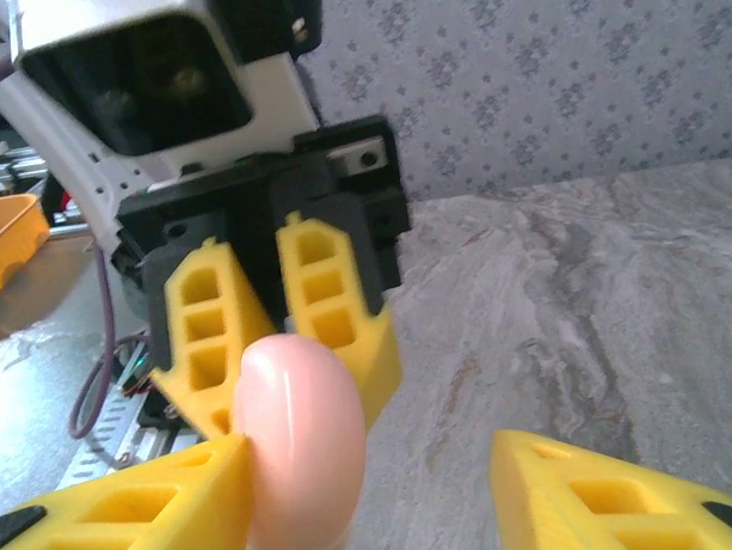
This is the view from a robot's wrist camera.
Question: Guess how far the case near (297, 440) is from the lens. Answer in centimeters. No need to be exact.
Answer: About 8 cm

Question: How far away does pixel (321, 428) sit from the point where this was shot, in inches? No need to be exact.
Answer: About 3 in

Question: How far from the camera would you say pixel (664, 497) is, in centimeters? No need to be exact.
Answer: About 6 cm

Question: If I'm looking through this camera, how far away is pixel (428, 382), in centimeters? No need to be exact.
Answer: About 41 cm

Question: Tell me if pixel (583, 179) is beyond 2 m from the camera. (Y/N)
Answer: N

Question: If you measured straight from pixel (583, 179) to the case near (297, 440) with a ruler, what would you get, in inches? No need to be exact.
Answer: About 27 in

